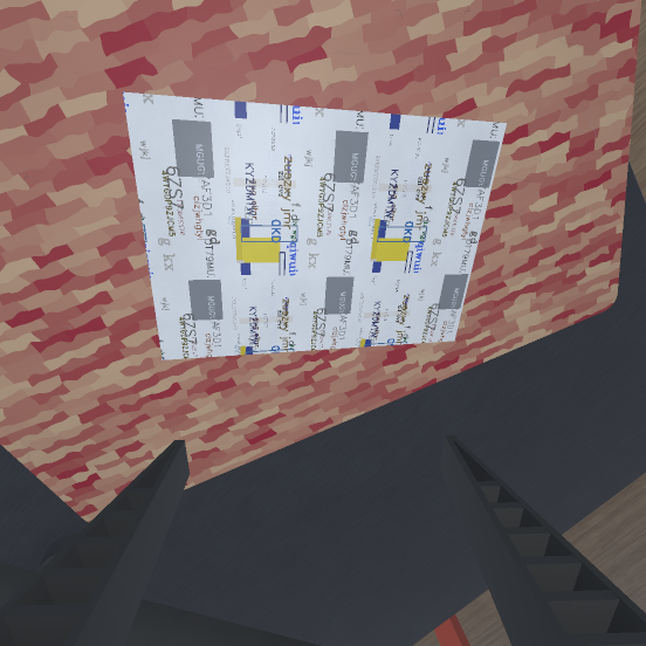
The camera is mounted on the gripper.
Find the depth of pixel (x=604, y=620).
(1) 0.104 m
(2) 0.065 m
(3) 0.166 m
(2) 0.065 m
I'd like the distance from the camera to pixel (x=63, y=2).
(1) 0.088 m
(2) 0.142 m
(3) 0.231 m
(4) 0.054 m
(3) 0.231 m
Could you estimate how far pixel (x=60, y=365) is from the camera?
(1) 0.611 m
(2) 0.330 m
(2) 0.330 m
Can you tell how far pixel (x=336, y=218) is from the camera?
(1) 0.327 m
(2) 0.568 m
(1) 0.327 m
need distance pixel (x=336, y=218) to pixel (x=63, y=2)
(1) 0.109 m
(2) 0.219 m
(2) 0.219 m
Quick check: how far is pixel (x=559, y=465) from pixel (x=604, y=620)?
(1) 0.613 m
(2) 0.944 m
(1) 0.613 m
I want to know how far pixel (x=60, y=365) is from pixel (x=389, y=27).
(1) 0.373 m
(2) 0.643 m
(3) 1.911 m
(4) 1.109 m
(1) 0.373 m
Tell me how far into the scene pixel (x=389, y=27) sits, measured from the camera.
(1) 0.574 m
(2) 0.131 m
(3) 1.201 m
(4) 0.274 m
(4) 0.274 m
